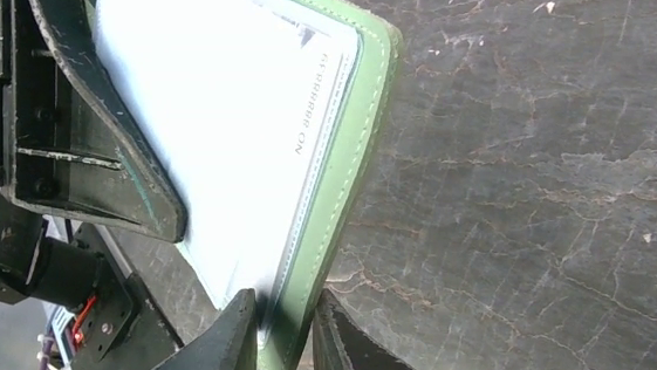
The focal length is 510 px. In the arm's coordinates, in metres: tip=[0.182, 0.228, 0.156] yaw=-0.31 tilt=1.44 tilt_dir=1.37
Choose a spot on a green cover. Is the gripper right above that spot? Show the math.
Green cover: at (367, 94)
Where the gripper would land: (284, 298)
Gap right in the picture: about 0.052 m
Gap up in the picture: about 0.021 m
Picture right, in the arm's axes = (cos(yaw), sin(yaw)) = (cos(-0.31), sin(-0.31)) = (0.952, -0.305)
Picture up, in the arm's axes = (-sin(yaw), cos(yaw)) = (0.305, 0.952)
Move = gap right * picture right + gap up * picture up = 0.052 * (0.952, -0.305) + 0.021 * (0.305, 0.952) = (0.056, 0.004) m
New position = tip + move = (0.182, 0.228) + (0.056, 0.004) = (0.238, 0.232) m
Distance to move = sqrt(0.056^2 + 0.004^2) = 0.056 m
Lined up (within 0.02 m)? 0.056 >= 0.02, so no
